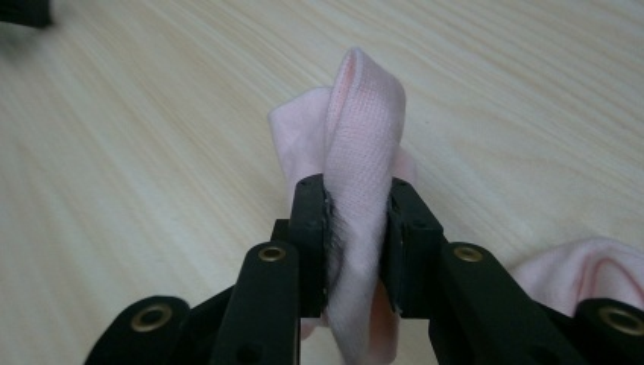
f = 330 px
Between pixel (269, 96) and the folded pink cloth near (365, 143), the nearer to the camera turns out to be the folded pink cloth near (365, 143).
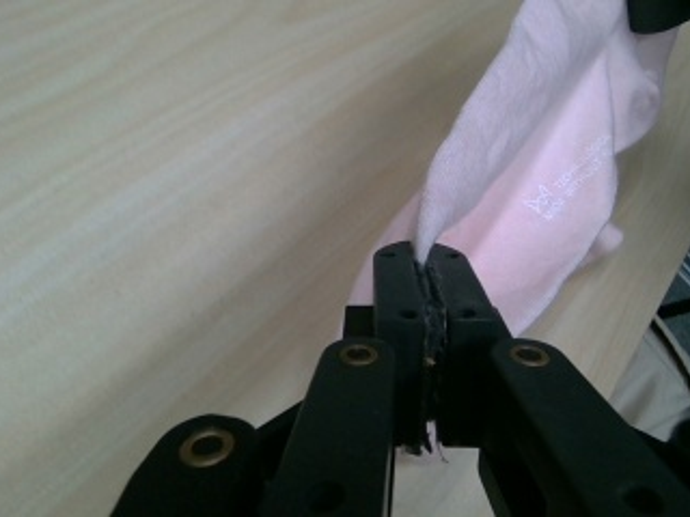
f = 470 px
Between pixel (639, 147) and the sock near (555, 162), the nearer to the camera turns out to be the sock near (555, 162).
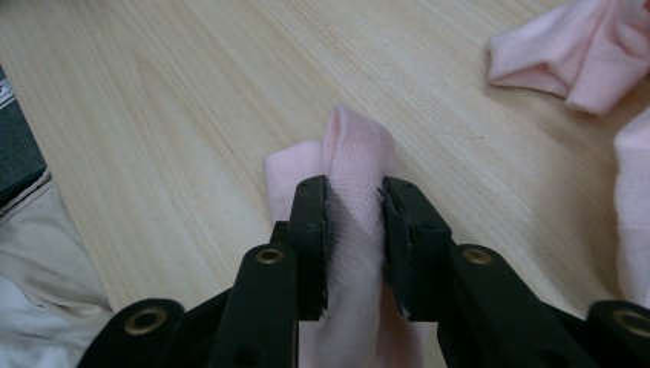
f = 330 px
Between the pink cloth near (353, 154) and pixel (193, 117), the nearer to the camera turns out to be the pink cloth near (353, 154).
